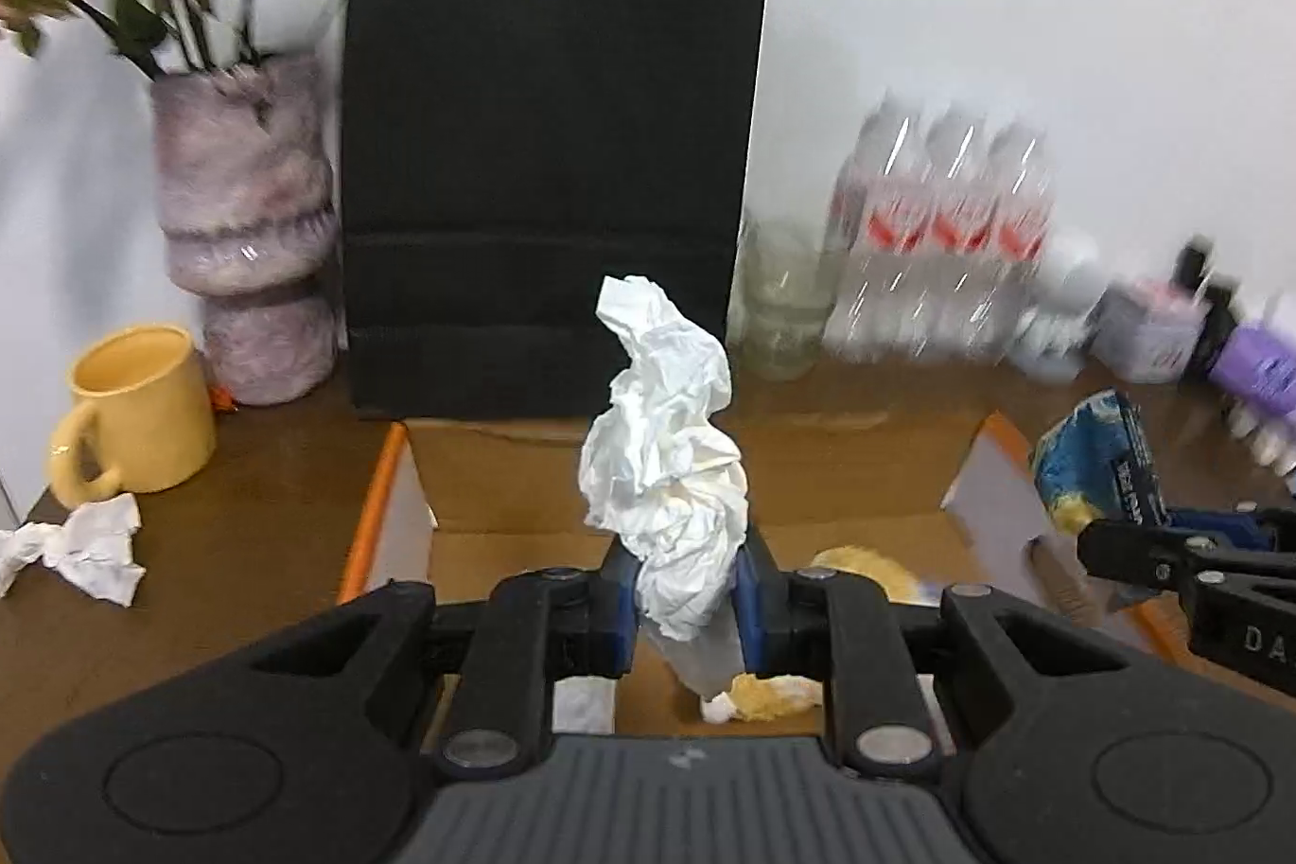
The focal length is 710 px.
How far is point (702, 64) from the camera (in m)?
0.394
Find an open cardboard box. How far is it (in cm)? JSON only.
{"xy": [505, 492], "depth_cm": 36.1}
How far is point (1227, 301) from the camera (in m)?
0.614
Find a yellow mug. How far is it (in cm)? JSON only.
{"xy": [136, 416], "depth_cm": 32.6}
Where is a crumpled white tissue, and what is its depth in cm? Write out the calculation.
Location: (666, 473)
Opposite edges: (581, 458), (741, 458)
Apparent span = 741 - 581 = 160 px
Physical span ≈ 3.1 cm
Depth = focal length * physical span / apparent span = 710 * 3.1 / 160 = 13.8 cm
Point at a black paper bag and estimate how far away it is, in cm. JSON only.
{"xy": [552, 161], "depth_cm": 41.0}
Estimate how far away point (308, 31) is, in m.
0.429
